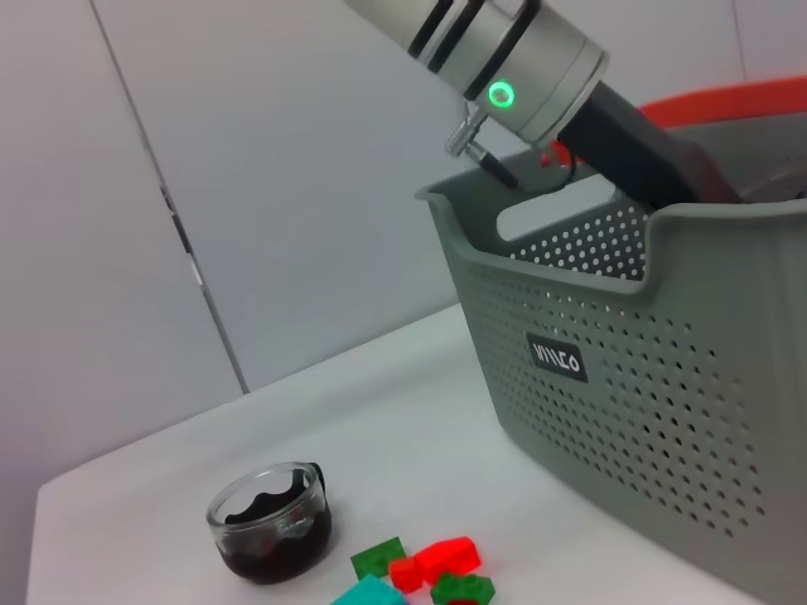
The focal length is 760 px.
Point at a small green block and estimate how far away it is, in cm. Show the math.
Location: (373, 561)
Opposite edges: (356, 571), (403, 550)
Size in the image = sqrt((403 - 356)^2 + (571 - 550)^2) = 51 px
True size ≈ 3.2 cm
Depth = focal length * true size / size in the image = 760 * 3.2 / 51 = 47.7 cm
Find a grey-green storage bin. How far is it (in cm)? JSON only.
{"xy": [673, 425], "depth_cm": 35.9}
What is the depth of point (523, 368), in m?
0.491
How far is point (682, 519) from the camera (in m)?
0.385
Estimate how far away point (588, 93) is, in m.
0.401
